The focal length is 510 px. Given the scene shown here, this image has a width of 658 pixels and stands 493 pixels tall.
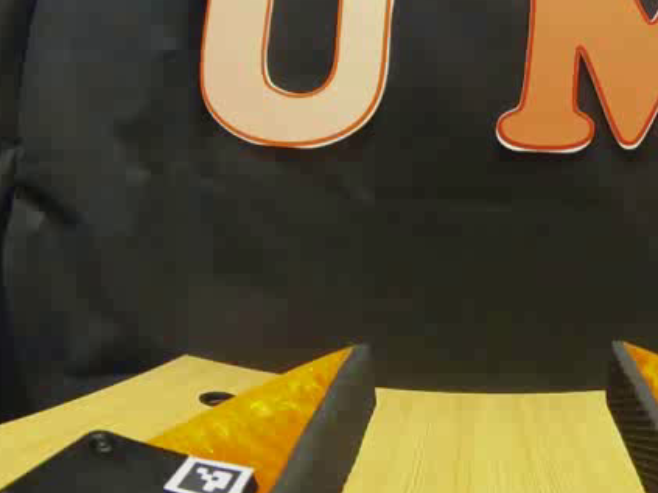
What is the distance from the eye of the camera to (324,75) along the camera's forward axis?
565 millimetres

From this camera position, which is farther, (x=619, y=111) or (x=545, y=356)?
(x=545, y=356)

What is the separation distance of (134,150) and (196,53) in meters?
0.174

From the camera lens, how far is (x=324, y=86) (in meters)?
0.567

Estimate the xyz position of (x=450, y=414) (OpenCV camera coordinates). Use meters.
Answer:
(0.134, 0.244, 0.587)

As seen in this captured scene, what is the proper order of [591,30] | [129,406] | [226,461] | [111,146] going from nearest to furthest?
[226,461], [591,30], [129,406], [111,146]

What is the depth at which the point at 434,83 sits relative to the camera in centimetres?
53.1

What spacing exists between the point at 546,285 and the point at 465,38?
352 mm

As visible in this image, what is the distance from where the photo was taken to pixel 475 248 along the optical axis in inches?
22.53

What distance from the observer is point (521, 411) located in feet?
1.875

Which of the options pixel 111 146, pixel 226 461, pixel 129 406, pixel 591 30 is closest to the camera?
pixel 226 461

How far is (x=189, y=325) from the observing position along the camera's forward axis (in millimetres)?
719

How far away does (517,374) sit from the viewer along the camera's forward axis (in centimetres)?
60.5

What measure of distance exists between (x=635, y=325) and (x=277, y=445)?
591 millimetres

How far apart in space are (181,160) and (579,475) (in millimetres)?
628

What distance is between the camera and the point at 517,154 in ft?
1.734

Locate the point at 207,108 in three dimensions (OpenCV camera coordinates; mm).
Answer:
(-167, -192, 621)

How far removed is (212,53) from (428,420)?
1.910ft

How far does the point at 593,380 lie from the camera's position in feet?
1.907

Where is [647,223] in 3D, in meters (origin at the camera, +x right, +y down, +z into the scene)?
(0.375, -0.018, 0.507)

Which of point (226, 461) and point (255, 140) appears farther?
point (255, 140)

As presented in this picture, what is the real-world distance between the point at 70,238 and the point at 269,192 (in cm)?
31.6

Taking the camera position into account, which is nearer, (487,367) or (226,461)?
(226,461)
